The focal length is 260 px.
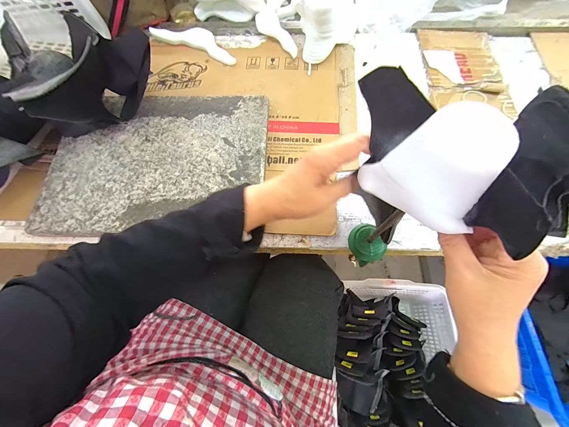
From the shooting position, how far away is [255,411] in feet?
0.831

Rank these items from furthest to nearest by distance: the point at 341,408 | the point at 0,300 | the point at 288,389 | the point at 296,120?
the point at 341,408 → the point at 296,120 → the point at 288,389 → the point at 0,300

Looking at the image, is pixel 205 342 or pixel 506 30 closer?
pixel 205 342

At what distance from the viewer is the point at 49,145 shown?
550 mm

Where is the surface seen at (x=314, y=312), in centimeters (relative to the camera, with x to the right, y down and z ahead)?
(5.5, 17.8, 45.9)

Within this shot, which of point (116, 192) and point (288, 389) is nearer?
point (288, 389)

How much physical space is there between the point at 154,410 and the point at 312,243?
0.974 ft

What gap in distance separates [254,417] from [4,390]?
0.613ft

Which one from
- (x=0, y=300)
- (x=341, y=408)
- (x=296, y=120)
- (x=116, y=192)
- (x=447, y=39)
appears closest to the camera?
(x=0, y=300)

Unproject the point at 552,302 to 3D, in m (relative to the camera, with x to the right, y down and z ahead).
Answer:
(1.053, 0.350, 0.986)

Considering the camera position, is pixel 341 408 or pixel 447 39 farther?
pixel 341 408

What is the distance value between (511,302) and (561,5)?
98.5 cm

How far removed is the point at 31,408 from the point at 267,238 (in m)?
0.312

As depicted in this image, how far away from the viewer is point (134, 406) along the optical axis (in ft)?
0.608

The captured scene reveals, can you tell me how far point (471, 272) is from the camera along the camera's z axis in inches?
8.66

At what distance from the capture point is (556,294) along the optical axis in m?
0.997

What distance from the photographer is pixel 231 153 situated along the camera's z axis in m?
0.480

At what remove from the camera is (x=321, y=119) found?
0.529m

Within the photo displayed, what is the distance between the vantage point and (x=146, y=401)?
19.4 cm

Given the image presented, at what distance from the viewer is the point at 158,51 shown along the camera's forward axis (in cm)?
63.8

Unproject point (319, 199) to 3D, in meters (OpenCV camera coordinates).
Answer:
(0.036, -0.014, 0.261)

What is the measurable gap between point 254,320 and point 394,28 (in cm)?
71.6

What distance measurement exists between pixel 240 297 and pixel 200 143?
0.309 metres
